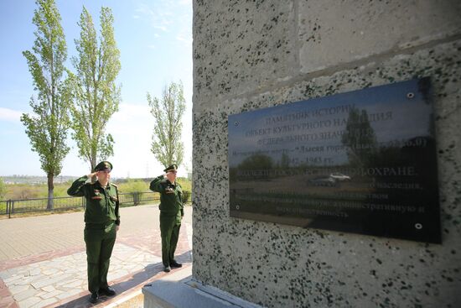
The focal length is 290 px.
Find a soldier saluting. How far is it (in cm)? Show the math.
Position in the image: (99, 225)
Edge pixels: (97, 299), (99, 163)
Size in pixels = √((99 − 97)² + (299 − 163)²) = 136 px
Physical size ≈ 181.5 cm
Distance from the camera = focal length × physical size ÷ size in pixels = 290 × 181.5 ÷ 136 = 387.0 cm
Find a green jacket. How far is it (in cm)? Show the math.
Position in the image: (97, 200)
Edge pixels: (75, 180), (119, 221)
Size in pixels = √((119 − 75)² + (221 − 180)²) = 60 px
Physical size ≈ 82.2 cm
Distance from the camera = focal length × physical size ÷ size in pixels = 290 × 82.2 ÷ 60 = 397.3 cm
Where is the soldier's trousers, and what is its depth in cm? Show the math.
Position in the image: (99, 253)
Edge pixels: (95, 291), (101, 224)
Size in pixels = √((101 − 95)² + (291 − 224)²) = 67 px
Physical size ≈ 88.5 cm
Distance from the camera = focal length × physical size ÷ size in pixels = 290 × 88.5 ÷ 67 = 383.1 cm
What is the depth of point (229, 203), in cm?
204.3
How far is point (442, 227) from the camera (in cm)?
143.6
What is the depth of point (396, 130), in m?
1.500
